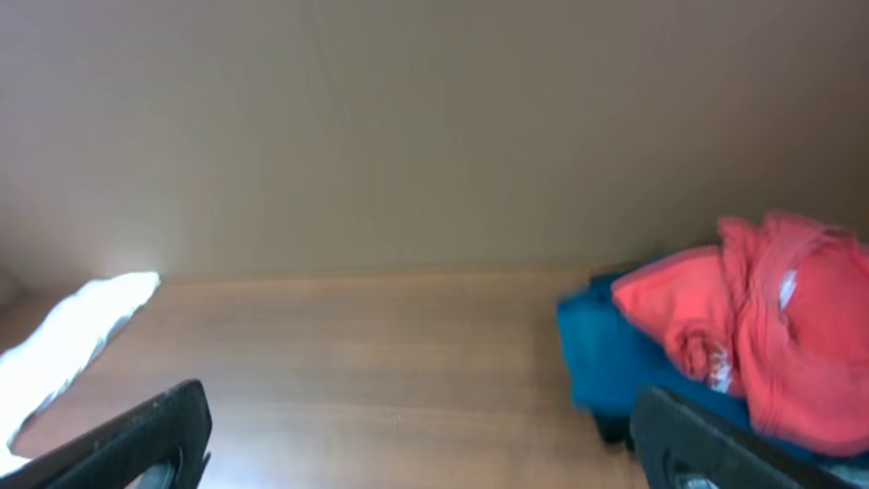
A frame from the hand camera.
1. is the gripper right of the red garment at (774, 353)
nope
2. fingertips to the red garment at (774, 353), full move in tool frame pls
10.6 in right, 5.9 in down and 8.1 in forward
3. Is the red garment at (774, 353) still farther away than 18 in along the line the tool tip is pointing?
nope
